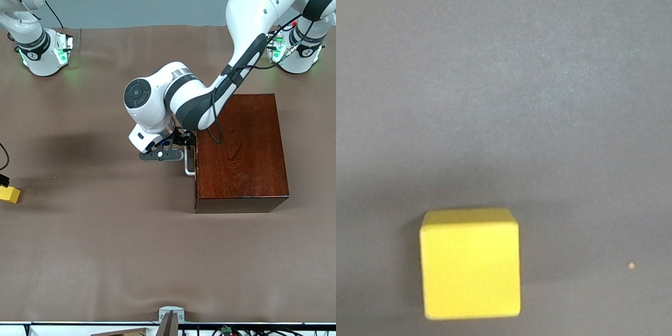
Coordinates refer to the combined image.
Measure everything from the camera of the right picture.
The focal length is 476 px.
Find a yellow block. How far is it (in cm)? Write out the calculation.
Position in the image: (468, 264)
Edges: (421, 265), (520, 261)
Size in pixels = sqrt((520 - 421)**2 + (265 - 261)**2) = 99 px
True size ~ 5.1 cm
Distance from the camera = focal length * true size / size in pixels = 476 * 5.1 / 99 = 24.5 cm
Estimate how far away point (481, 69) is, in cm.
26.9
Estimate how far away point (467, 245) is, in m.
0.243
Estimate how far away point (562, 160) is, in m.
0.278
